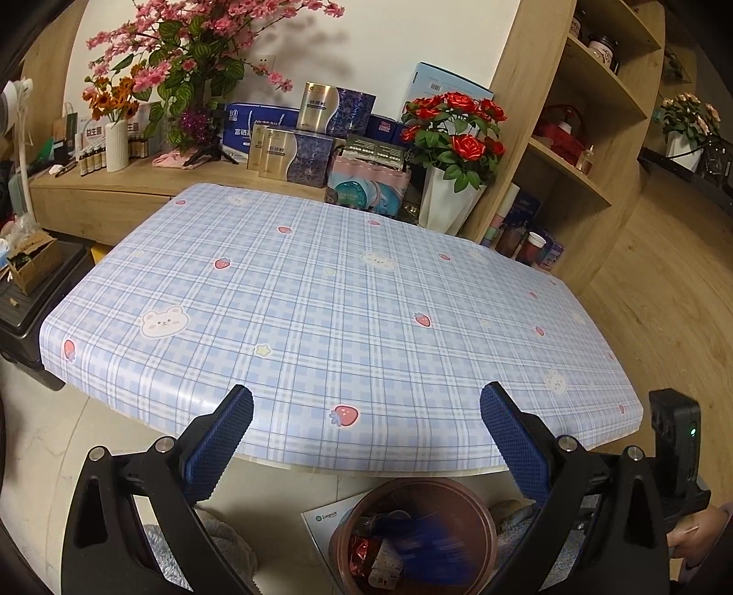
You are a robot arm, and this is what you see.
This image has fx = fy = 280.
<question>Which is at a greater distance from the camera, the bin @ (481, 508) or the paper sheet @ (330, 522)?</question>
<answer>The paper sheet</answer>
<question>Which is at a greater distance from the camera, the spot at pixel (272, 432) or the table @ (321, 298)?</question>
<answer>The table @ (321, 298)</answer>
<question>Which is at a greater distance from the camera, the spot at pixel (580, 185) or the spot at pixel (242, 240)?</question>
<answer>The spot at pixel (580, 185)</answer>
